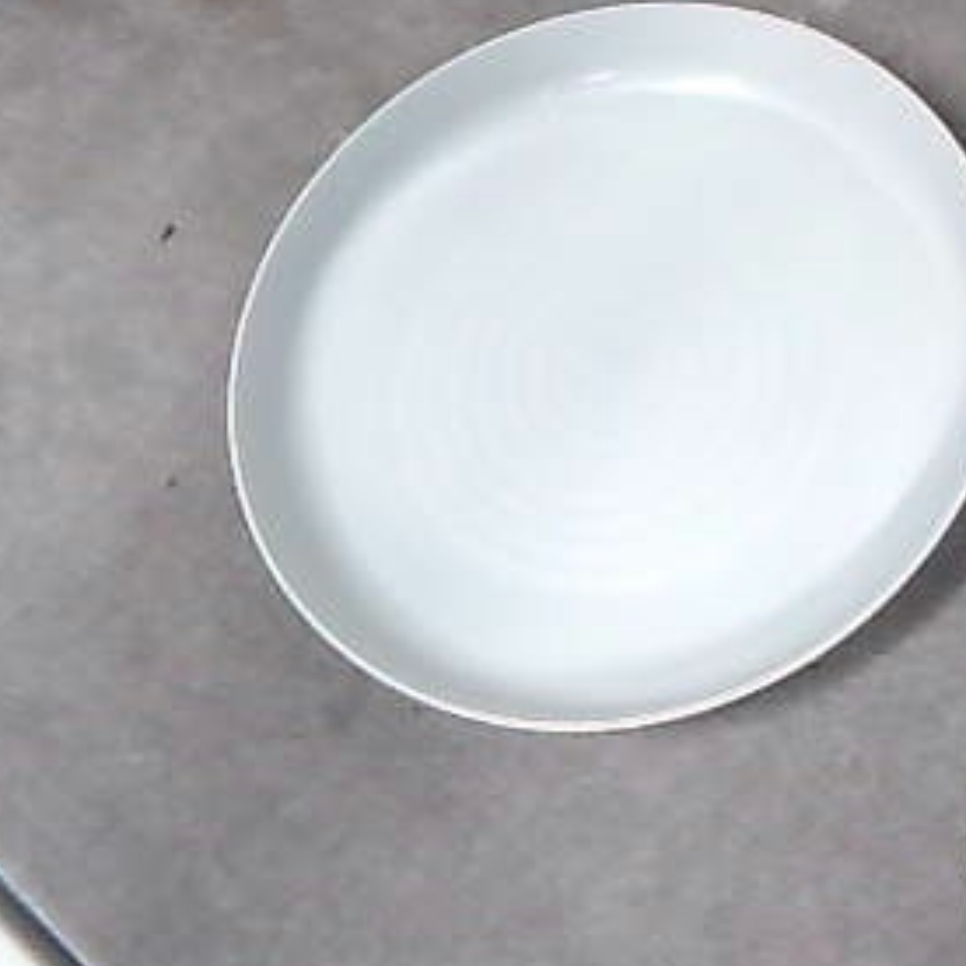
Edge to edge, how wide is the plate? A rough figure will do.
185 mm.
